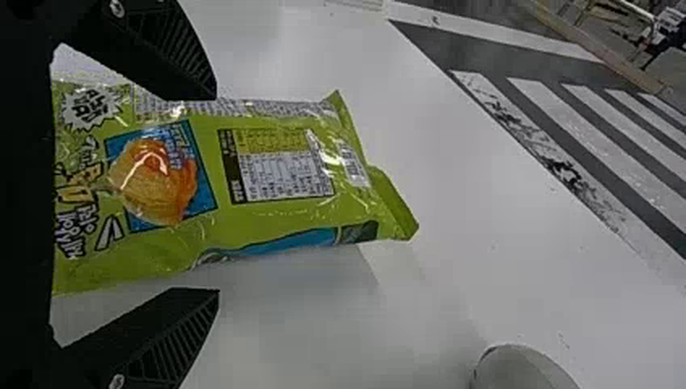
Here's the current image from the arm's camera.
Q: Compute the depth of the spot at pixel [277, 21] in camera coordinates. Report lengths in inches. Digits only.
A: 20.8
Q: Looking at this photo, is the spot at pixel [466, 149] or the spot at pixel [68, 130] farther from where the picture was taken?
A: spot at pixel [466, 149]
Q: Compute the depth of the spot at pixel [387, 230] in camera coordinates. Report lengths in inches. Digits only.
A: 9.9
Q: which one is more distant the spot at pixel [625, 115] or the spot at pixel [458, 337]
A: spot at pixel [625, 115]
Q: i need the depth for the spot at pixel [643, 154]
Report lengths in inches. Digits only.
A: 118.2
